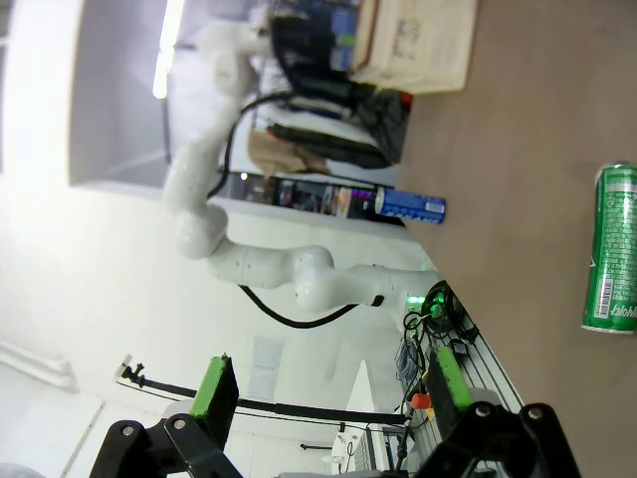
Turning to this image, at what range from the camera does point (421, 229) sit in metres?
0.79

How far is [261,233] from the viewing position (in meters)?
1.65

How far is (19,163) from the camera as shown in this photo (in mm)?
1592

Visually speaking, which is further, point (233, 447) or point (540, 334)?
point (233, 447)

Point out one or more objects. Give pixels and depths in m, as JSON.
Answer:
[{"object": "green can", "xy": [611, 250], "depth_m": 0.213}]

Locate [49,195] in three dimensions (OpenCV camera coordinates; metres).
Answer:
(-1.487, -0.279, 1.640)

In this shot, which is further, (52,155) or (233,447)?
(233,447)

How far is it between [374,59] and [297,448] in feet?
7.31

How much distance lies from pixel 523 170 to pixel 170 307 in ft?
5.72

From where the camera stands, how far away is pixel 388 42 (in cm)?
58.9

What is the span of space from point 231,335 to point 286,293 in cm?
38.3

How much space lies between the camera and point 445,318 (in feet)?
2.68

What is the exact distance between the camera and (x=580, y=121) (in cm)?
31.3

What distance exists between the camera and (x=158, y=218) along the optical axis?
1653 mm

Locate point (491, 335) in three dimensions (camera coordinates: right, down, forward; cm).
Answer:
(23.3, 12.0, 45.0)

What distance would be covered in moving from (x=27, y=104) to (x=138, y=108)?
711 millimetres

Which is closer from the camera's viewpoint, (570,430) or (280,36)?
(570,430)

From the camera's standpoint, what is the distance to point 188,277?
172.2 cm
